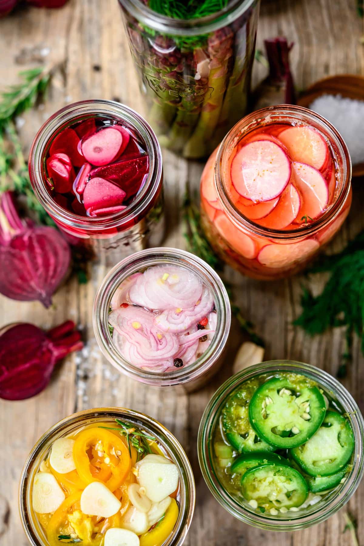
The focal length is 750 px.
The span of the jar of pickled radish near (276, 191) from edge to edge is 8.6 centimeters.
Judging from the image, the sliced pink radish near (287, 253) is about 3.8 centimeters long.
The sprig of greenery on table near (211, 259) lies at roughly 53.0 centimeters from the camera.
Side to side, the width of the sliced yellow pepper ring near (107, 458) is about 3.3 centimeters.
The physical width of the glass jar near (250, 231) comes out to 8.6 centimeters.
